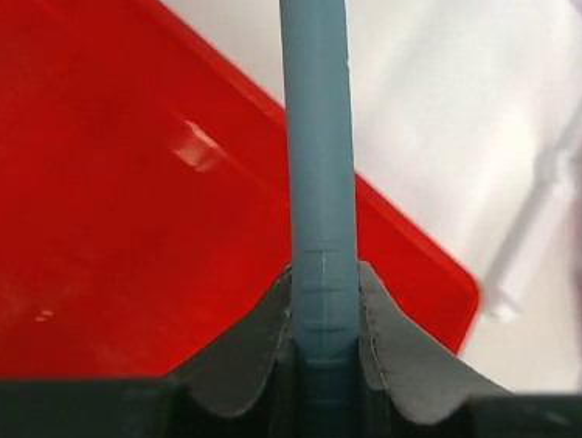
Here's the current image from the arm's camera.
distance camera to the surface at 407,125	55.1 centimeters
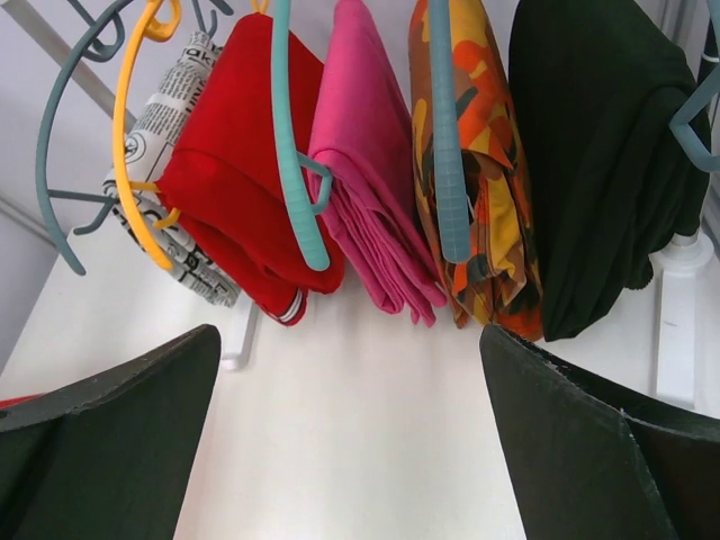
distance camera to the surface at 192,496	52.9 centimeters
